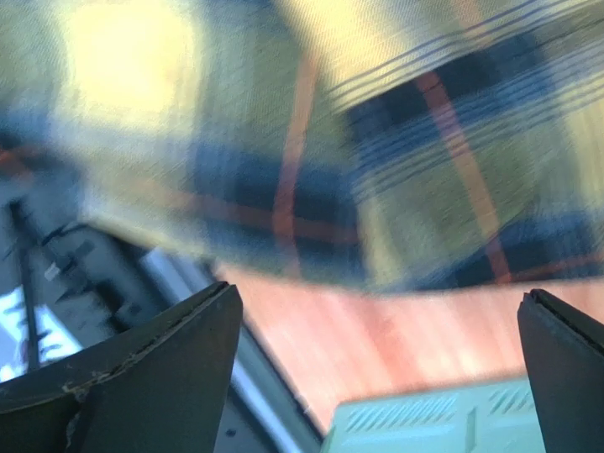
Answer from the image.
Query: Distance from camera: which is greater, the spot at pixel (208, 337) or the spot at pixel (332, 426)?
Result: The spot at pixel (332, 426).
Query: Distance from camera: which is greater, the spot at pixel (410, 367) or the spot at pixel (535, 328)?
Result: The spot at pixel (410, 367).
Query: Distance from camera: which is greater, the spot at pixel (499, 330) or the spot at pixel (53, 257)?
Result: The spot at pixel (53, 257).
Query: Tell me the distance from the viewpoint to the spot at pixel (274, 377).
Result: Roughly 309 mm.
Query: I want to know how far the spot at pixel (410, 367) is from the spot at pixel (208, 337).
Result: Roughly 170 mm.
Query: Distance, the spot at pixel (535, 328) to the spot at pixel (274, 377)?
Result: Roughly 206 mm.
